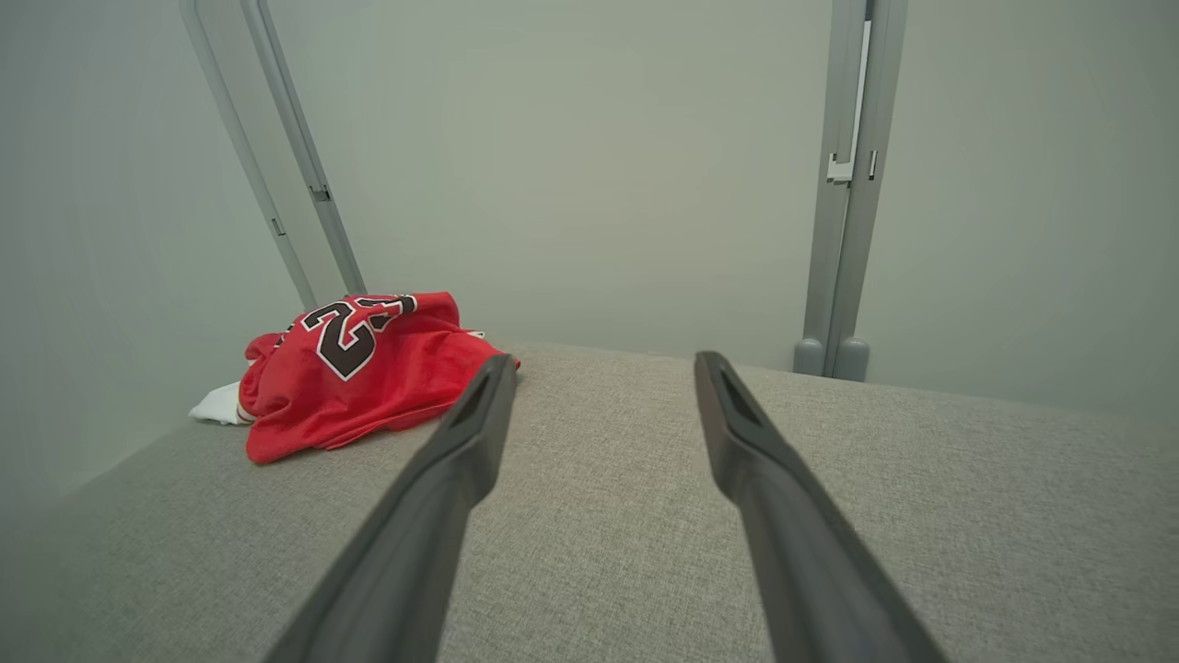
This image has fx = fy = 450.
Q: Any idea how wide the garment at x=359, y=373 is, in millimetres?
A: 106 mm
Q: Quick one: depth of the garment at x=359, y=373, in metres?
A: 0.337 m
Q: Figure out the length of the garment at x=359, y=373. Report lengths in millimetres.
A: 204 mm
